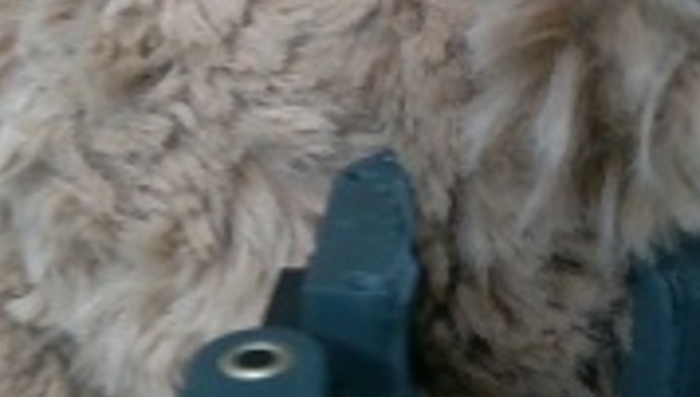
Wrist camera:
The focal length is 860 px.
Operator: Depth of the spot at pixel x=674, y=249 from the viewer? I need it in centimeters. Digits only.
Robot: 7.7
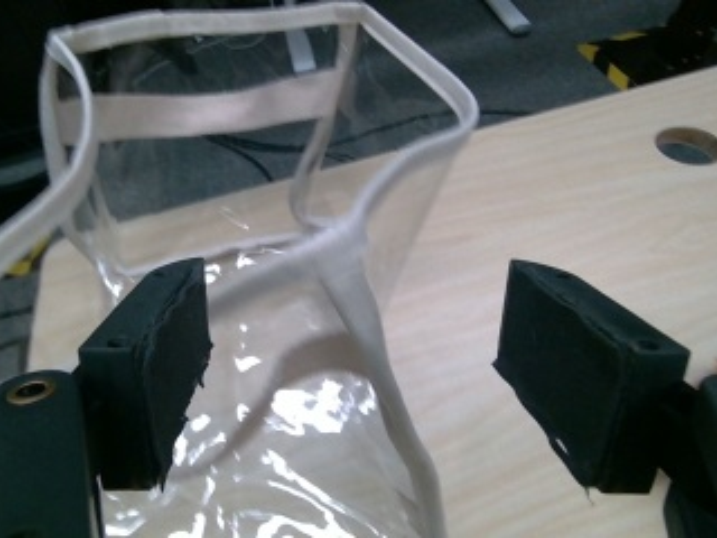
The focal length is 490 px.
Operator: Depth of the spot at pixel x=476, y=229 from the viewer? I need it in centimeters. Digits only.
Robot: 38.8
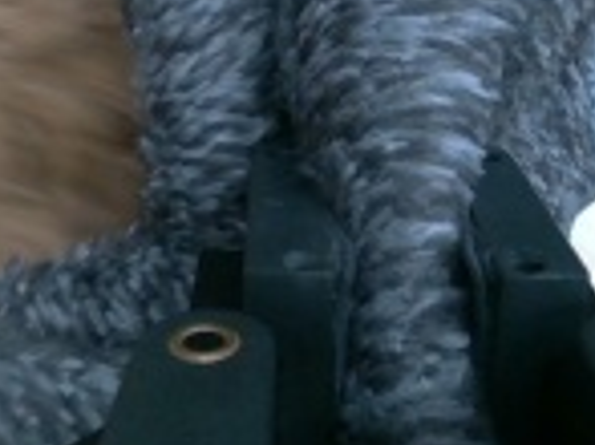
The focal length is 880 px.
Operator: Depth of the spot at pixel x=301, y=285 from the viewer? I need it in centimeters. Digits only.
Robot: 7.7
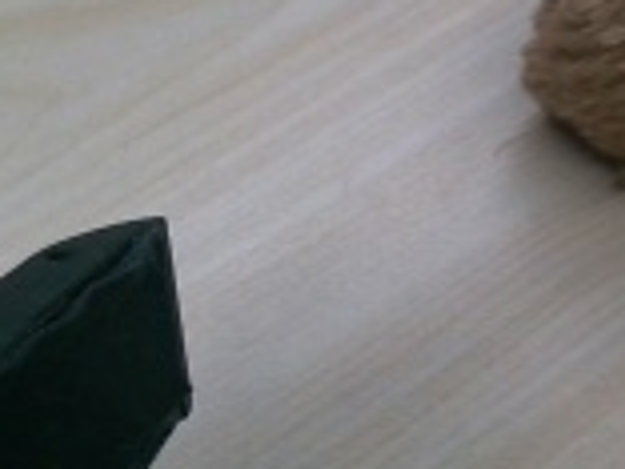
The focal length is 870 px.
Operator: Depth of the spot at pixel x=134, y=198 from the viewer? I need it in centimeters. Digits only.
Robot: 16.2
